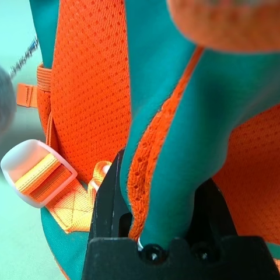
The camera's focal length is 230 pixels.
> For pixel <86, 227> and pixel <251, 53>, whose distance to the camera is larger?
Pixel <86, 227>
> For pixel <51, 78> and the teal-edged shoulder strap seen at <185, 134>, whose distance to the camera is larger?
Pixel <51, 78>
> For pixel <255, 146> and pixel <85, 210>, whose distance to the camera is larger?
Pixel <85, 210>
> Where along the depth axis is pixel <56, 80>, counting from the camera?
12.1 cm
